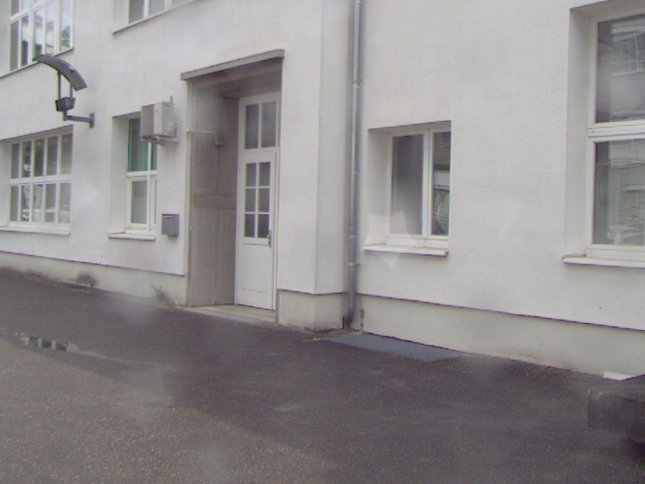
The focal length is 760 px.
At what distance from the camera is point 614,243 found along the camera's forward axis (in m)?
7.56

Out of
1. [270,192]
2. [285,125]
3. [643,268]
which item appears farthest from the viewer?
[270,192]

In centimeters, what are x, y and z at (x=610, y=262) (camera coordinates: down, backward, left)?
(18, -720, -269)

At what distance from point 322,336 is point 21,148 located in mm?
12854

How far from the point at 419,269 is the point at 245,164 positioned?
172 inches

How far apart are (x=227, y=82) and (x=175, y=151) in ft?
4.48

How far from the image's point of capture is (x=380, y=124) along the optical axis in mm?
9765

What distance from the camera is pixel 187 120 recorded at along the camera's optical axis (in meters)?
11.8

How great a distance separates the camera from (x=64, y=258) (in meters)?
15.4

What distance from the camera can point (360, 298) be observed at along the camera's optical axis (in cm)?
976

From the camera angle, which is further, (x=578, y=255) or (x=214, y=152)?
(x=214, y=152)

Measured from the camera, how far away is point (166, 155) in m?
12.2

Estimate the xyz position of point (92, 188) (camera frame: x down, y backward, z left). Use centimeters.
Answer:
(-99, -1428, 440)

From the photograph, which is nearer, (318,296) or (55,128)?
(318,296)

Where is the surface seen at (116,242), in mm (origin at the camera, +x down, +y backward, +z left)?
(9, -13543, 3728)

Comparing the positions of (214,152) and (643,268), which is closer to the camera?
(643,268)

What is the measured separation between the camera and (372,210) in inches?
386

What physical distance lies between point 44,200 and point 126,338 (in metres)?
13.0

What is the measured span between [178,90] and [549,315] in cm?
686

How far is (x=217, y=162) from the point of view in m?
12.1

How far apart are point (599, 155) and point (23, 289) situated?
9.80 m

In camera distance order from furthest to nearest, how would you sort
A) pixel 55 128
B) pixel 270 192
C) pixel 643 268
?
pixel 55 128, pixel 270 192, pixel 643 268

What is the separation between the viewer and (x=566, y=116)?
24.9 feet
